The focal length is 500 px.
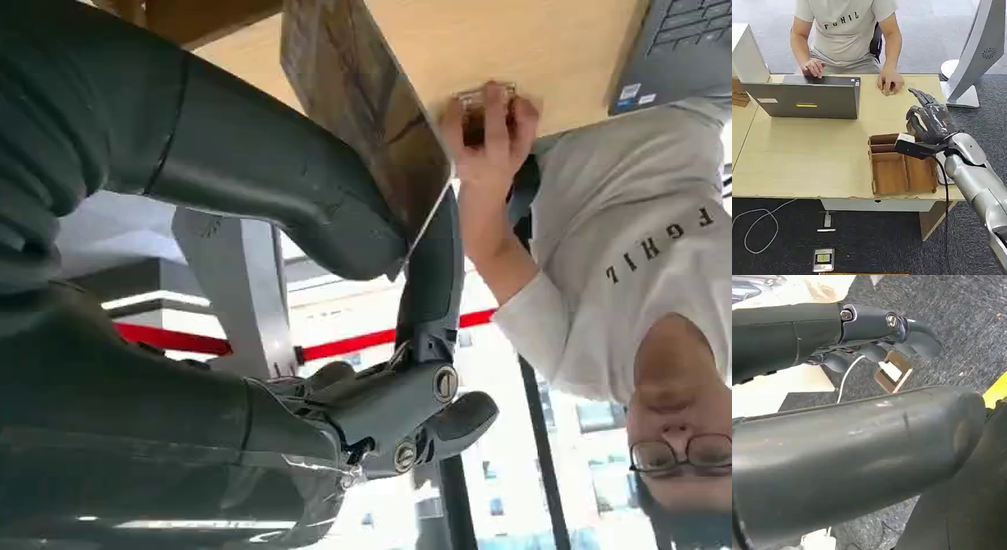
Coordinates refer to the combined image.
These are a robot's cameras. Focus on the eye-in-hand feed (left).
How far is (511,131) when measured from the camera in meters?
0.507

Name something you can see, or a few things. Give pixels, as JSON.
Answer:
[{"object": "thin brown card", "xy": [360, 109]}]

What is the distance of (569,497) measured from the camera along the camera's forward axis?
2.788 m

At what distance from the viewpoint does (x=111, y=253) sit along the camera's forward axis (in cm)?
271.9

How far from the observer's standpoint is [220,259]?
4.049ft

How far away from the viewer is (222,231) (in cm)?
124.3

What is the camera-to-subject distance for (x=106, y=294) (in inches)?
113.53

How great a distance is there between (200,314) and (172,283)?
0.276 metres

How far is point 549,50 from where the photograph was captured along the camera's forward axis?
0.409m

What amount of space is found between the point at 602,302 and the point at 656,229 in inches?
5.87

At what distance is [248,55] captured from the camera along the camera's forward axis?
36.9 centimetres

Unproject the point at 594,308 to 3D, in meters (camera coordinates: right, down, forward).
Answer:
(0.379, 0.056, 0.787)

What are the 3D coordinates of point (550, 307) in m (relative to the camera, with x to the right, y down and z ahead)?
(0.305, 0.054, 0.794)

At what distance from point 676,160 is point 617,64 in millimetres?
444

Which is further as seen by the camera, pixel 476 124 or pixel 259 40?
pixel 476 124

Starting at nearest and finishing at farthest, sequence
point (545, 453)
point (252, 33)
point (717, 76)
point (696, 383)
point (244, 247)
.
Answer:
point (252, 33)
point (717, 76)
point (696, 383)
point (244, 247)
point (545, 453)

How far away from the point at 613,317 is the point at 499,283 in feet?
0.662
